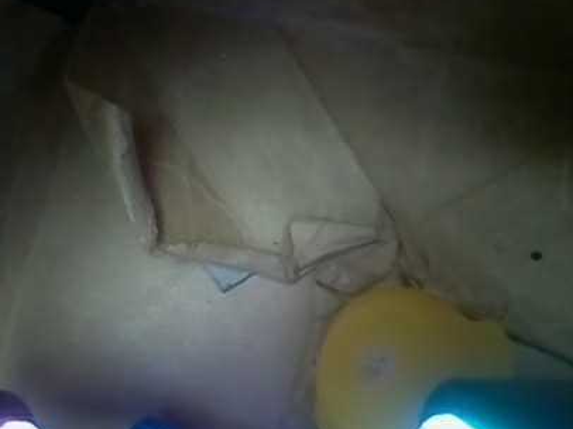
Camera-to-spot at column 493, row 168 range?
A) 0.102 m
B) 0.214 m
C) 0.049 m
A
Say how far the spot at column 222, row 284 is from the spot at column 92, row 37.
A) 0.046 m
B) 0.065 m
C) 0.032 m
B
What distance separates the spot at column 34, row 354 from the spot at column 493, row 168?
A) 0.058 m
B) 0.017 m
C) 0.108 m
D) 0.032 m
C
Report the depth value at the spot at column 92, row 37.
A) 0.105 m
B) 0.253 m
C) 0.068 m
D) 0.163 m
A
